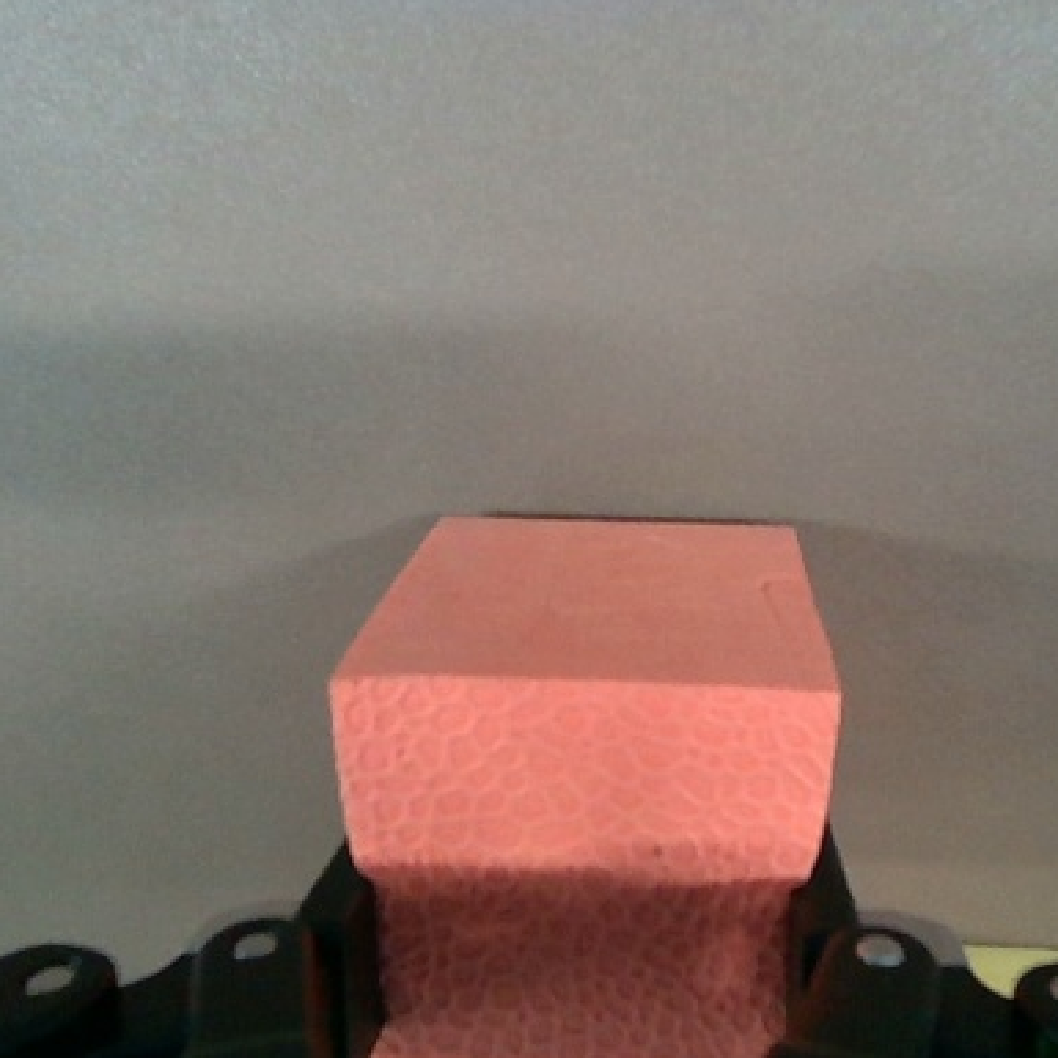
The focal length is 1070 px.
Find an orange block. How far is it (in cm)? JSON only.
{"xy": [583, 713], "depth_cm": 12.1}
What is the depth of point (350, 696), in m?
0.121
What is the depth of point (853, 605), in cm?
18.8
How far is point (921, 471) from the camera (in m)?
0.180
